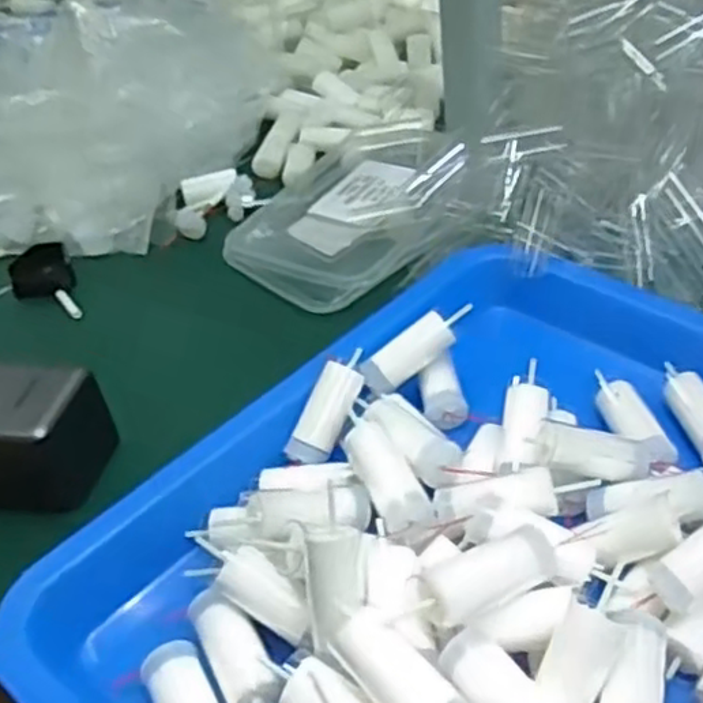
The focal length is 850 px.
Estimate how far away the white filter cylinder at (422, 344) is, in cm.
42.3
